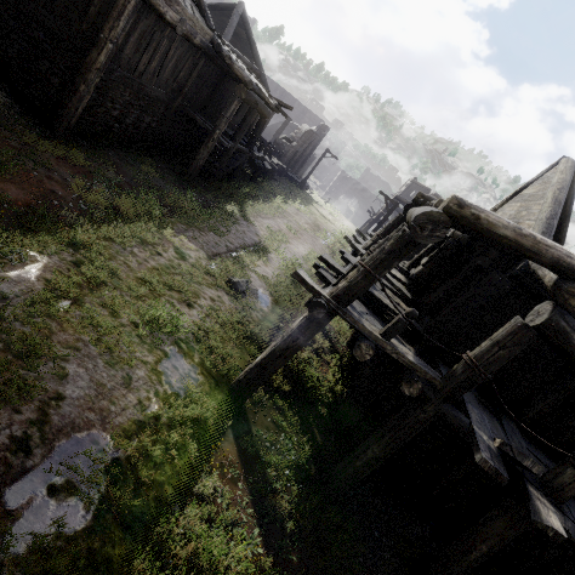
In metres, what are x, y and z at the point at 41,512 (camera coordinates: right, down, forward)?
(-2.37, 2.16, 4.07)

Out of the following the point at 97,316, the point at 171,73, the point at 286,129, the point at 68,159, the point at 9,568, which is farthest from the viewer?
the point at 286,129

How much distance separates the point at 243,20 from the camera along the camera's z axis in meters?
22.7

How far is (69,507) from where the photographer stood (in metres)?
4.27

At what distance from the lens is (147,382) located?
6254 mm

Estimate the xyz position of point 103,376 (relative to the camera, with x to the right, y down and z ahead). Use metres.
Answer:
(-2.63, 1.26, 5.85)

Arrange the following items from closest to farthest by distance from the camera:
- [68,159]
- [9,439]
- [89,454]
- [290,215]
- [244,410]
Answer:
[9,439] → [89,454] → [244,410] → [68,159] → [290,215]

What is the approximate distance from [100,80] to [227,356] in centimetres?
965

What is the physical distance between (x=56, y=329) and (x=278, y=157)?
23416mm

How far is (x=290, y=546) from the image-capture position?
6059 millimetres

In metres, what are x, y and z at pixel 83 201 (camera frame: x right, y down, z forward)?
(-5.05, -2.15, 9.80)

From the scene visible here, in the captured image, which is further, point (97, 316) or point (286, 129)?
point (286, 129)

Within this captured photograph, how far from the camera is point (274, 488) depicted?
6731 mm

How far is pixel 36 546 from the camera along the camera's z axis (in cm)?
386

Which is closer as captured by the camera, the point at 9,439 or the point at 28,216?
the point at 9,439

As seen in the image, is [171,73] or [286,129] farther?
[286,129]

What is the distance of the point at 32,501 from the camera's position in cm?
407

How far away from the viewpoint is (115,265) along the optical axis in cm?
814

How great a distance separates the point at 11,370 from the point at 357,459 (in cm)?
533

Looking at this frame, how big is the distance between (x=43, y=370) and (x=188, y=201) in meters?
9.15

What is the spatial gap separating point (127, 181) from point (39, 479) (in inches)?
407

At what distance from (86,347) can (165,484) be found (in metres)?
2.34

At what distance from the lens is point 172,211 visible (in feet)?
42.8
